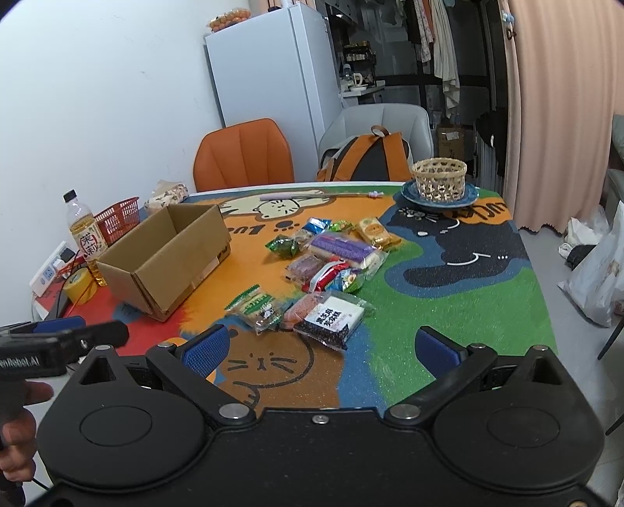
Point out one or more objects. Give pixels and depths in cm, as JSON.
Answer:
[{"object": "backpack", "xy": [367, 156], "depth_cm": 95.8}, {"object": "blue plate", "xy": [440, 204], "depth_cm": 50.3}, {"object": "orange chair", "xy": [244, 154], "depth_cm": 131.2}, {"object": "box", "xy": [168, 254], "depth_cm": 39.1}]

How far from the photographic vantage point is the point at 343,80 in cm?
206.5

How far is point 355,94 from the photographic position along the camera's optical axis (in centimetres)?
185.5

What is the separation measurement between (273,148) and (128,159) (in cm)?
64.8

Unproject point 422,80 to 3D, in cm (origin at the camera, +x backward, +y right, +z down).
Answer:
(-270.6, 114.5, -199.4)

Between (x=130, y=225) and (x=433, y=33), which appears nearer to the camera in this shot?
(x=130, y=225)

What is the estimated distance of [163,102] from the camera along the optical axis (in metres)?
1.015

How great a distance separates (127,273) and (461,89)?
135.95 inches

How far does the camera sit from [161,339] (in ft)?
1.218

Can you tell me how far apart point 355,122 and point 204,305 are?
0.943 metres

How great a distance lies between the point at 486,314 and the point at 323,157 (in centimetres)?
92.8

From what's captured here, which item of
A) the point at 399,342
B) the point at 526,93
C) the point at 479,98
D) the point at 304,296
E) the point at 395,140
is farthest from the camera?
the point at 479,98

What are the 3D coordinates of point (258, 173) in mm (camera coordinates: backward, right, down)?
(-1331, -294, -399)

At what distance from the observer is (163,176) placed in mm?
1097

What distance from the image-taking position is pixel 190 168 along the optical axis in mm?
1239

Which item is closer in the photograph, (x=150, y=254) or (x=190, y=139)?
(x=150, y=254)

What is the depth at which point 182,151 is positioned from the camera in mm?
1181

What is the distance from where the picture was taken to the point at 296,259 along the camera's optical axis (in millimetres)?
441
